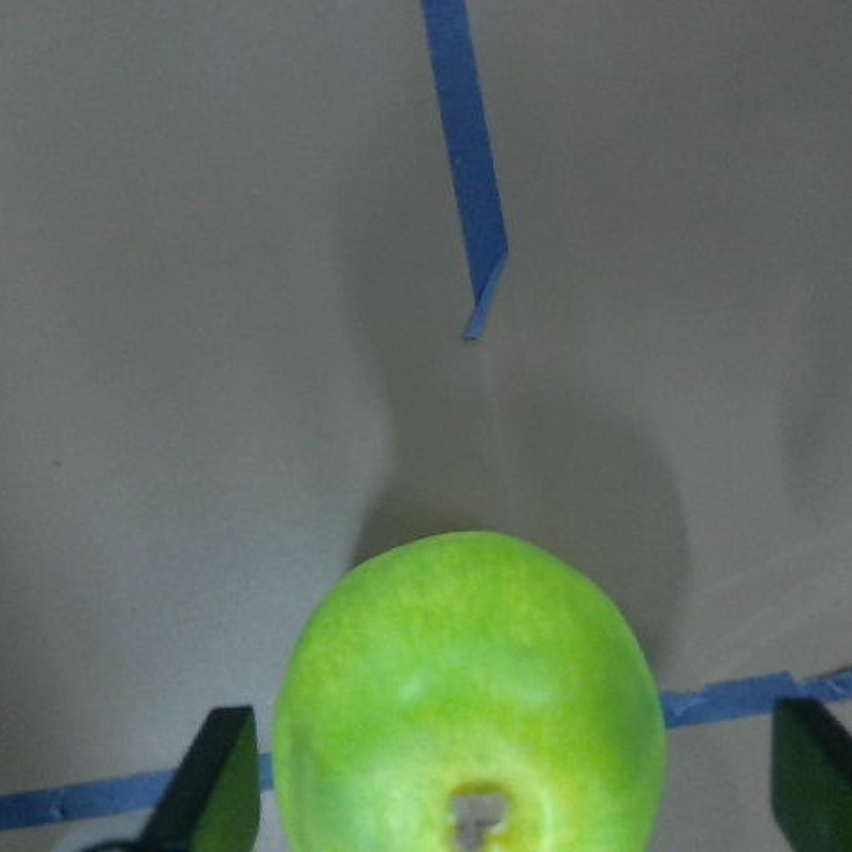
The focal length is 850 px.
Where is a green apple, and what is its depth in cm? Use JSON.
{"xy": [468, 678], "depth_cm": 15.7}
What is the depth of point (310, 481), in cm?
20.5
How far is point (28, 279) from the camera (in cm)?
20.3
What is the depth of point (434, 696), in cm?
15.6
